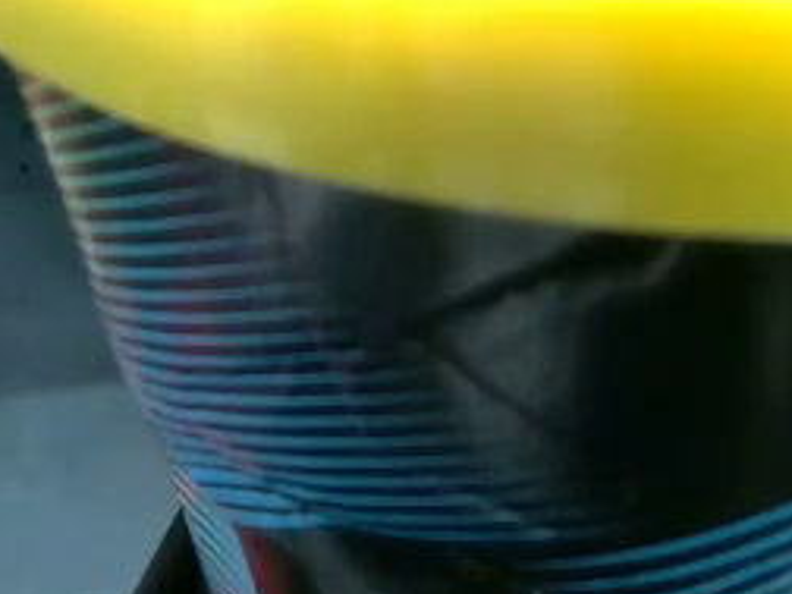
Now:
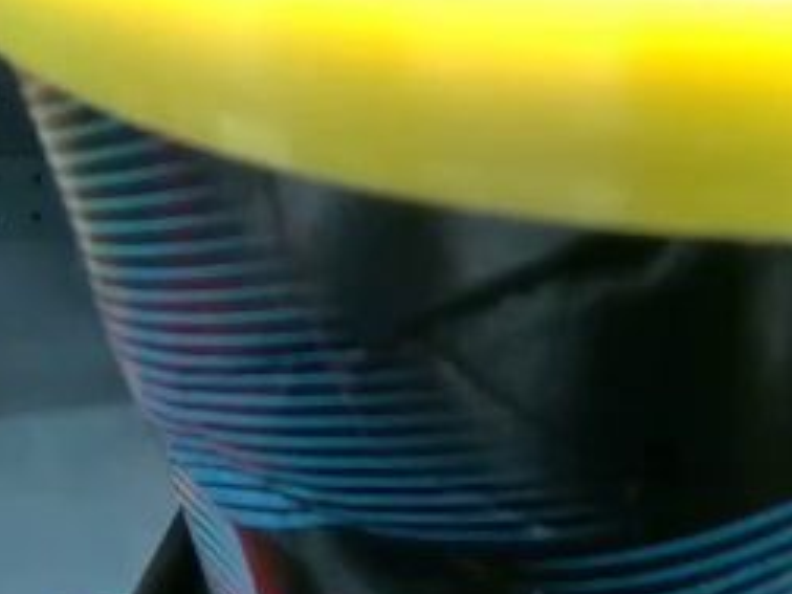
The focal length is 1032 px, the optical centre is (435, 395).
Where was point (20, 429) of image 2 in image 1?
[7, 413]
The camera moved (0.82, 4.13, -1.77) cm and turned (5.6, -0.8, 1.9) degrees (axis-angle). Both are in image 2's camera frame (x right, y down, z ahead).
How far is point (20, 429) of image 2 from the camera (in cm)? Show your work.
Same point in image 1: (7, 413)
Lens distortion: small
Corrected for the turn = (7, 413) rotated by (-5.6, 0.8, -1.9) degrees = (23, 528)
Disparity in y = 528 - 429 = 99 px
Pixels from centre = 528 - 395 = 133 px
Depth = (focal length * move down - pixels from centre * move ahead) / disparity = (1032 * 4.13 - 133 * (-1.77)) / 99 = (4262.16 - (-235.41)) / 99 = 4497.57 / 99 = 45.4 cm
